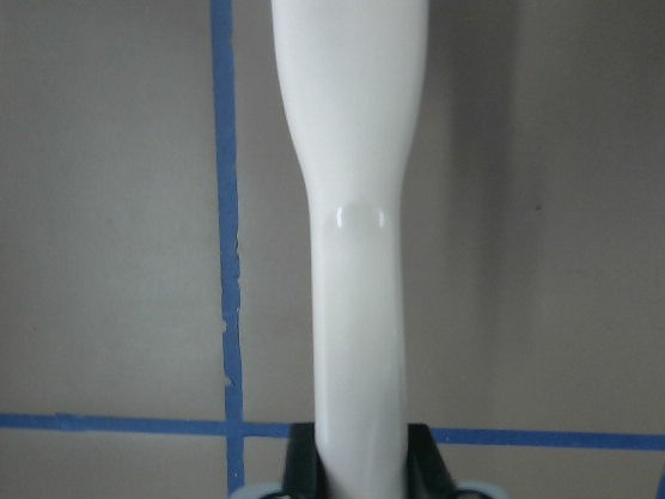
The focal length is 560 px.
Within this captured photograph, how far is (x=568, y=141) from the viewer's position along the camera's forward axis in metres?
0.266

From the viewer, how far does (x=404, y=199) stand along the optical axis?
274 mm

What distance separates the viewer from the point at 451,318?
11.45 inches

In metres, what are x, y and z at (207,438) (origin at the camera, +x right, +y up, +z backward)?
(-0.071, -0.107, -0.310)

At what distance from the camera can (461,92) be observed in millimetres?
261

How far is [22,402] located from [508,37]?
31.8cm

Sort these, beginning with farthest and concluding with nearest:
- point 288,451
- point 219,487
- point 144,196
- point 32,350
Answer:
point 219,487, point 32,350, point 144,196, point 288,451

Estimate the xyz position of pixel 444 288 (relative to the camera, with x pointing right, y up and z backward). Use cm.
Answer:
(5.7, -2.0, -28.6)

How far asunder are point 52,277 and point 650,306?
310 millimetres

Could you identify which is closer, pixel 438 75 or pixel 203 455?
pixel 438 75

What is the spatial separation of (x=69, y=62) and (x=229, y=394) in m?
0.185

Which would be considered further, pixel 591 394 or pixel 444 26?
pixel 591 394

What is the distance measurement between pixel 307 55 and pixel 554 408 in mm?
249

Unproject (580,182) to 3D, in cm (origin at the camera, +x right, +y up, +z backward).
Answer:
(11.9, 3.2, -27.1)

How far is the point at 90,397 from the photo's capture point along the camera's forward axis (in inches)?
12.02

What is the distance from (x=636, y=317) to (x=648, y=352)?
0.071ft

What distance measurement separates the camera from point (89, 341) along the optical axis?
0.296m

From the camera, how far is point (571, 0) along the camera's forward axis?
0.250 meters

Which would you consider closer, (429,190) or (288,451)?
(288,451)

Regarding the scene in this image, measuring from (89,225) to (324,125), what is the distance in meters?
0.186

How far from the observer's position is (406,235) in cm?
27.9

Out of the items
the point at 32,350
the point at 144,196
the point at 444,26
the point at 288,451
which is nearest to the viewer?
the point at 288,451

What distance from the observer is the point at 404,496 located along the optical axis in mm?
140
